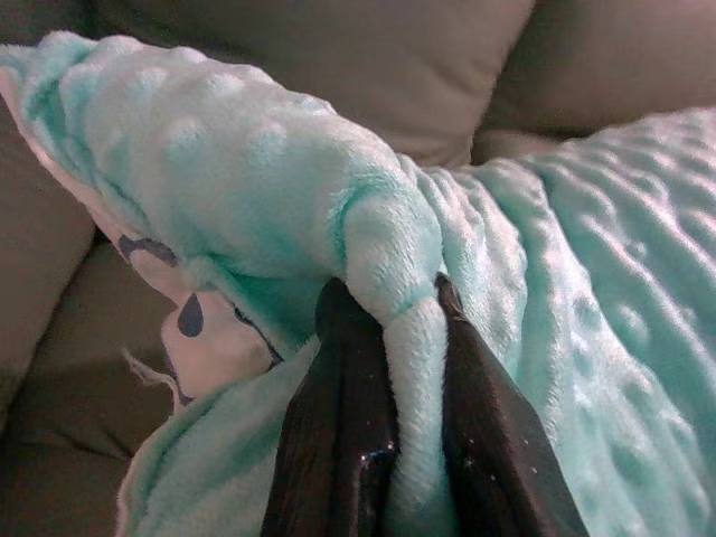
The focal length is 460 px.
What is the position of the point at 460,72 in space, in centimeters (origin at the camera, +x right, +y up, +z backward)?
(11.5, 24.5, -55.3)

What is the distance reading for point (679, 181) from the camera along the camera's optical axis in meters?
0.17

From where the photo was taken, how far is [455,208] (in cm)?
12.5

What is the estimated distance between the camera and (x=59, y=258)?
426 mm

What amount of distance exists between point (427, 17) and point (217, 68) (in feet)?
1.43

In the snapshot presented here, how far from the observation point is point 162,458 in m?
0.10

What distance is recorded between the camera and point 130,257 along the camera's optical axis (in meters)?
0.14

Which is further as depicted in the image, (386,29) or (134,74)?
(386,29)

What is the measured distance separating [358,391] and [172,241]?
0.07 m

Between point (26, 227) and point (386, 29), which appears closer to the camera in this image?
point (26, 227)

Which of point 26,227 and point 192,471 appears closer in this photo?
point 192,471

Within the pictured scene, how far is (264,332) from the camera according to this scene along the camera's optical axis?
0.366 ft

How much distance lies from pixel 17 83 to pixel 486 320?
15.8cm

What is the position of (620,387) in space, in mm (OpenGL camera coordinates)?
(67, -30, -119)

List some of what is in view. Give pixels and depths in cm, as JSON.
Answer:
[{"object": "pillow", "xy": [391, 270], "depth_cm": 7.2}]

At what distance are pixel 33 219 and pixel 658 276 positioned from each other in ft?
1.50

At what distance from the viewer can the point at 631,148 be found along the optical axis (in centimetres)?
19.1

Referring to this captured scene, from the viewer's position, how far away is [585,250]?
5.82 inches
